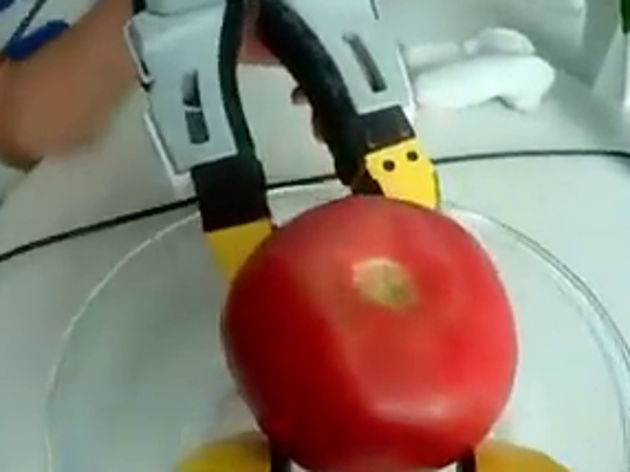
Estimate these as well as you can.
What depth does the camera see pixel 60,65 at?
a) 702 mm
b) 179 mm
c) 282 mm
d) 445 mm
c) 282 mm

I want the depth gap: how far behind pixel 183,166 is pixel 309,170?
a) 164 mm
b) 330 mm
a) 164 mm

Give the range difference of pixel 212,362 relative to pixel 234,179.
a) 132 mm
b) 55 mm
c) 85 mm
b) 55 mm

